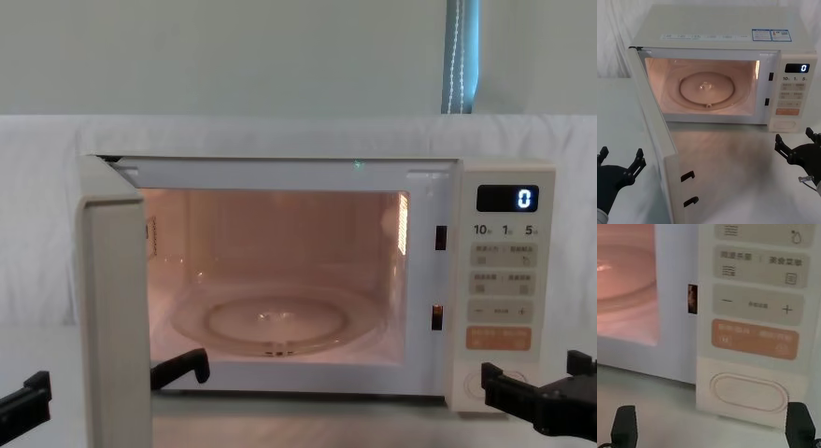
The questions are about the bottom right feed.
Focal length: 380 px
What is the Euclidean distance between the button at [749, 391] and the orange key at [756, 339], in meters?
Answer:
0.046
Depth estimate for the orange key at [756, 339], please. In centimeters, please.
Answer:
25.5
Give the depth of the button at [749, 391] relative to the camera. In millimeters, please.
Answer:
276
